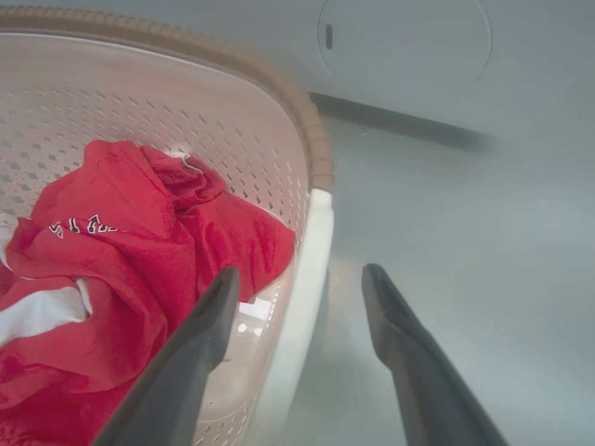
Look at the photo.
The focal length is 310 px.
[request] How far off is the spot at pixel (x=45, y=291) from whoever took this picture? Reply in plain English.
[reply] The camera is 14.0 centimeters from the spot at pixel (x=45, y=291).
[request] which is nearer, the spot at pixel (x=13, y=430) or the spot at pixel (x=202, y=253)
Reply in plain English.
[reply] The spot at pixel (x=13, y=430) is the nearer one.
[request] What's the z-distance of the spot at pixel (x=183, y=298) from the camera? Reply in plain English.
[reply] 18.5 centimeters.
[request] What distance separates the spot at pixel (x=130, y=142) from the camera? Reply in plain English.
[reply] 20.9 centimeters.
